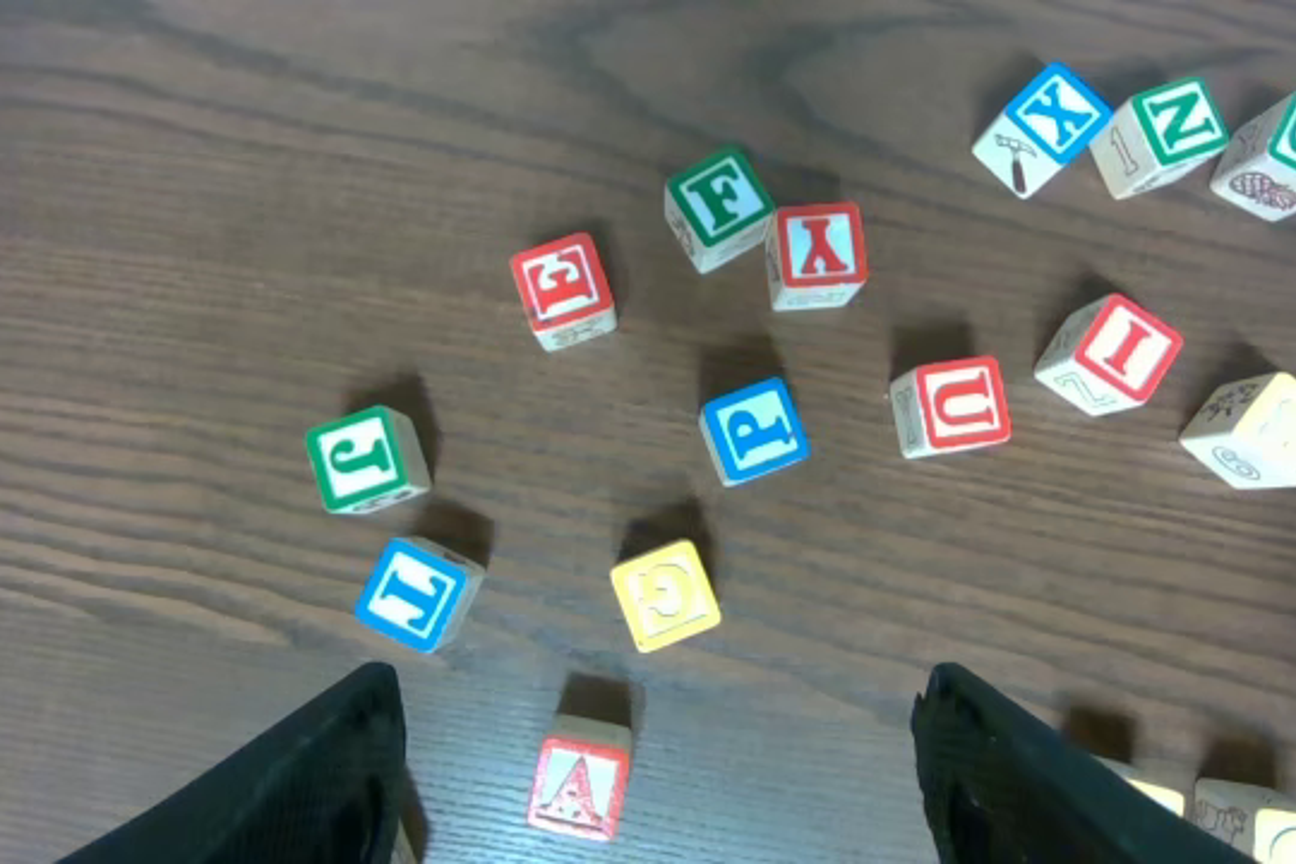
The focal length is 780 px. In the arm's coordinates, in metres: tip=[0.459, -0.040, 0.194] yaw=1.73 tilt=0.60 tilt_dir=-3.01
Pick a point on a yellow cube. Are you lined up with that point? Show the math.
Yellow cube: at (661, 584)
Spot straight below the gripper: (639, 605)
Gap right in the picture ≈ 0.007 m
Gap up in the picture ≈ 0.007 m
Picture right, in the arm's axes = (cos(yaw), sin(yaw)) = (cos(1.73), sin(1.73)) = (-0.159, 0.987)
Picture up, in the arm's axes = (-sin(yaw), cos(yaw)) = (-0.987, -0.159)
Move = gap right * picture right + gap up * picture up = 0.007 * (-0.159, 0.987) + 0.007 * (-0.987, -0.159) = (-0.008, 0.006) m
New position = tip + move = (0.459, -0.040) + (-0.008, 0.006) = (0.451, -0.034) m
Length of the move = sqrt((-0.008)^2 + 0.006^2) = 0.010 m
Lined up (within 0.02 m)? 0.010 < 0.02, so yes
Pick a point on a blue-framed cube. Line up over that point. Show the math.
Blue-framed cube: at (752, 423)
Spot straight below the gripper: (639, 605)
Gap right in the picture ≈ 0.037 m
Gap up in the picture ≈ 0.062 m
Picture right, in the arm's axes = (cos(yaw), sin(yaw)) = (cos(1.73), sin(1.73)) = (-0.159, 0.987)
Picture up, in the arm's axes = (-sin(yaw), cos(yaw)) = (-0.987, -0.159)
Move = gap right * picture right + gap up * picture up = 0.037 * (-0.159, 0.987) + 0.062 * (-0.987, -0.159) = (-0.067, 0.027) m
New position = tip + move = (0.459, -0.040) + (-0.067, 0.027) = (0.392, -0.013) m
Length of the move = sqrt((-0.067)^2 + 0.027^2) = 0.072 m
Lined up before moving (within 0.02 m)? 0.072 >= 0.02, so no
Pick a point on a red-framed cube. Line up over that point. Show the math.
Red-framed cube: at (560, 274)
Spot straight below the gripper: (639, 605)
Gap right in the picture ≈ -0.030 m
Gap up in the picture ≈ 0.114 m
Picture right, in the arm's axes = (cos(yaw), sin(yaw)) = (cos(1.73), sin(1.73)) = (-0.159, 0.987)
Picture up, in the arm's axes = (-sin(yaw), cos(yaw)) = (-0.987, -0.159)
Move = gap right * picture right + gap up * picture up = -0.030 * (-0.159, 0.987) + 0.114 * (-0.987, -0.159) = (-0.108, -0.048) m
New position = tip + move = (0.459, -0.040) + (-0.108, -0.048) = (0.351, -0.088) m
Length of the move = sqrt((-0.108)^2 + (-0.048)^2) = 0.118 m
Lined up before moving (within 0.02 m)? 0.118 >= 0.02, so no
